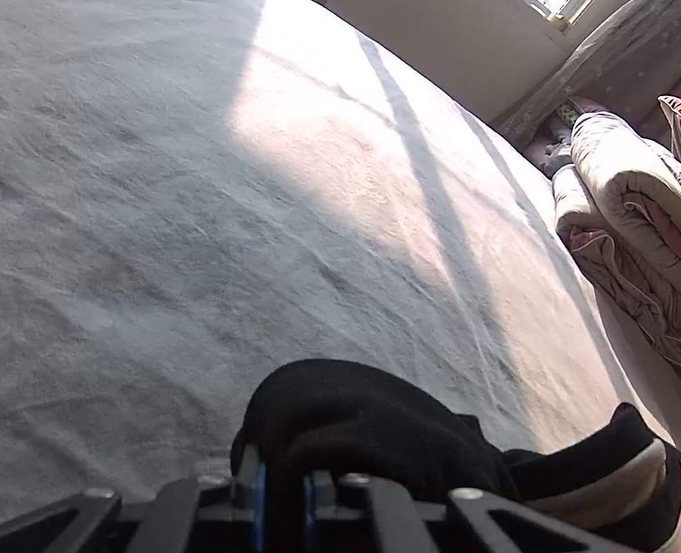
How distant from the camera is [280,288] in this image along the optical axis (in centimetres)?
33.5

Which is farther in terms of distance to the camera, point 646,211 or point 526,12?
point 526,12

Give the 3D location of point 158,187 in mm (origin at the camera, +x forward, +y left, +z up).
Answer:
(332, 122, 63)

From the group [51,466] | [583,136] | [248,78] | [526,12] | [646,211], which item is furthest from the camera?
[526,12]

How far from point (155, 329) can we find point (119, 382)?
0.141 ft

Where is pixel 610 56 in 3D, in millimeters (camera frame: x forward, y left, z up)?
(1913, -1219, 1000)

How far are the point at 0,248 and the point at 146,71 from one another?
29.2 centimetres

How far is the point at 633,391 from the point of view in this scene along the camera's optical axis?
26.73 inches

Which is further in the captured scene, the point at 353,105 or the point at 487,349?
the point at 353,105

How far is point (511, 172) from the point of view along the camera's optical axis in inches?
44.14

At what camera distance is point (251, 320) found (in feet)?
0.98

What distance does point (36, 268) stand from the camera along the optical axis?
0.23 meters

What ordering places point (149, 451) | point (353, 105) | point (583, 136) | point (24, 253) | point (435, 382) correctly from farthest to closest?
point (583, 136)
point (353, 105)
point (435, 382)
point (24, 253)
point (149, 451)

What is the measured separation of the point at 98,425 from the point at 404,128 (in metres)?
0.71

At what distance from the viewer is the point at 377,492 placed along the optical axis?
3.68 inches

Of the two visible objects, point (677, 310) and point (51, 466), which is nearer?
point (51, 466)

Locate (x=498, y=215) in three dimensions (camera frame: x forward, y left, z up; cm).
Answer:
(79.1, -25.2, 10.0)

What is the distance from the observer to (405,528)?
78 millimetres

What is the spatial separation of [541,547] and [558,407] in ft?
1.47

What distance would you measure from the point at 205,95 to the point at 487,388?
0.38 meters

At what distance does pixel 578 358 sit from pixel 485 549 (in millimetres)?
603

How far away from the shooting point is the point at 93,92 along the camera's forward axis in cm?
36.7

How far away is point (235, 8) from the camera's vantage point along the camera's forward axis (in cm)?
80.0
